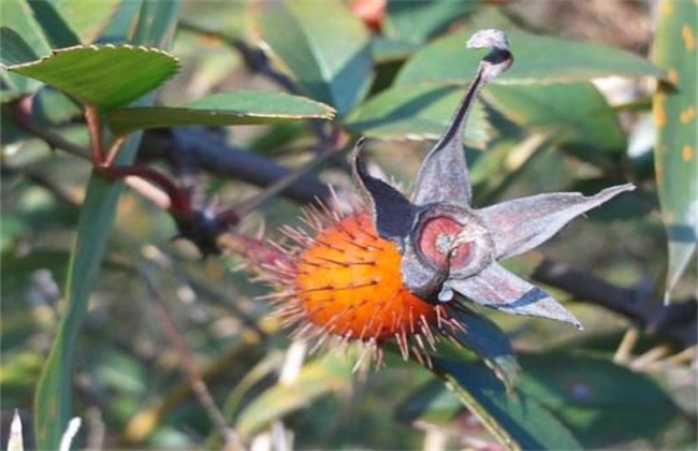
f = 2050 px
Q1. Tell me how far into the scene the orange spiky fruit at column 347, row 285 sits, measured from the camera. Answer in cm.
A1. 28.7cm

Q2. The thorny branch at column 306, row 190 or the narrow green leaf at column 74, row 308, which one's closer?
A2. The narrow green leaf

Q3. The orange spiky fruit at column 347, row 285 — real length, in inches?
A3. 1.4in

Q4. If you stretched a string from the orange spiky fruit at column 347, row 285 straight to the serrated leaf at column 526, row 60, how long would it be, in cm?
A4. 7.5cm

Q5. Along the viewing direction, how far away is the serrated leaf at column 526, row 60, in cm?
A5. 34.5cm

